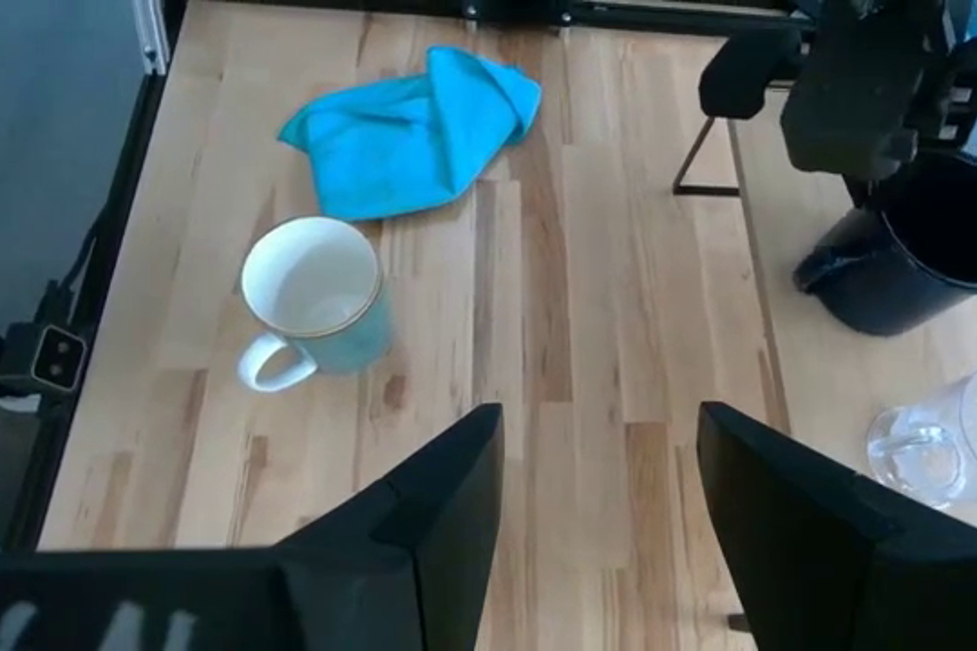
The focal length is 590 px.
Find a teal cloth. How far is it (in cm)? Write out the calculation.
Position in the image: (402, 136)
Edge pixels: (313, 182), (534, 82)
Apparent size = √((534 − 313)² + (182 − 82)²) = 243 px
Real size ≈ 24.8 cm
Depth = focal length × real size ÷ apparent size = 590 × 24.8 ÷ 243 = 60.2 cm
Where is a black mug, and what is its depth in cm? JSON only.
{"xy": [932, 245], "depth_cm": 39.6}
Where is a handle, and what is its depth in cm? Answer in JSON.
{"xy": [270, 342], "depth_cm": 40.7}
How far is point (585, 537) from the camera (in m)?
0.479
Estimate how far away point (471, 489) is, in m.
0.079
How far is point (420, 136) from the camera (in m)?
0.583
